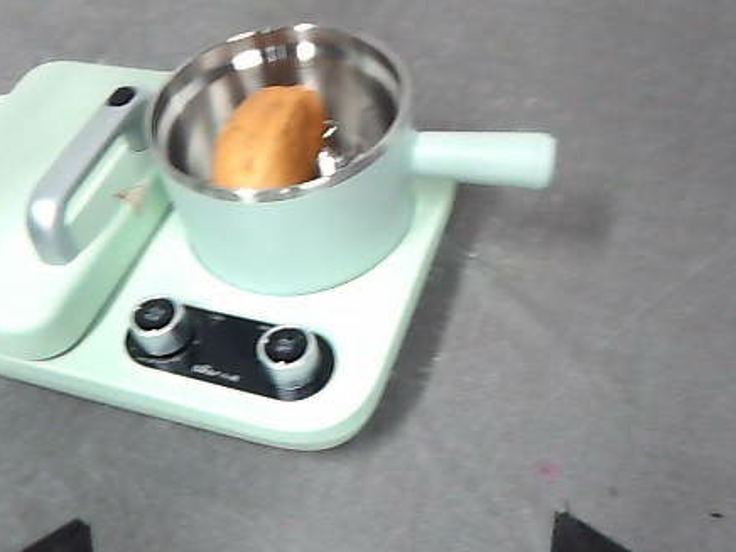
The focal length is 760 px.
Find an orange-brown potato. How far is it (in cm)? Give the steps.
Position in the image: (267, 135)
Endpoints: (218, 133), (322, 147)
Size in pixels = √((322 - 218)² + (147 - 133)²) = 105 px
True size ≈ 6.3 cm
Distance = focal length · true size / size in pixels = 760 · 6.3 / 105 = 45.6 cm
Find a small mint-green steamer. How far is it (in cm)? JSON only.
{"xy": [289, 210], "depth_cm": 41.2}
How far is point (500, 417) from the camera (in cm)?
46.3
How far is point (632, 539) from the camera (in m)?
0.410
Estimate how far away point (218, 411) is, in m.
0.429
